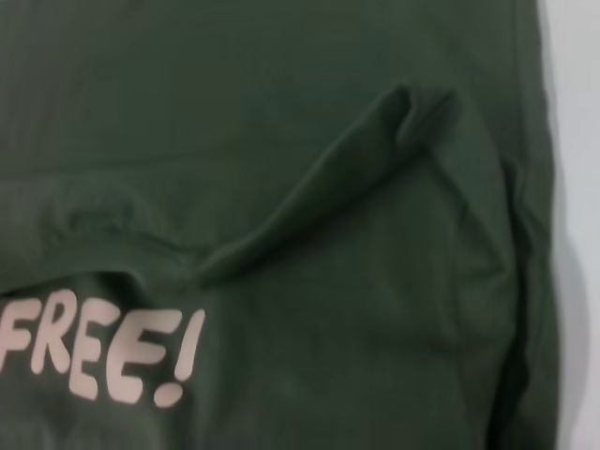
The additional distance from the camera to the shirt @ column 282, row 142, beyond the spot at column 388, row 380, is 7.7 centimeters.
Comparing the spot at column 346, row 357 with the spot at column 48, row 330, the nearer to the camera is the spot at column 346, row 357.
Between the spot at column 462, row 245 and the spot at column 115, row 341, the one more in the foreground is the spot at column 462, row 245.
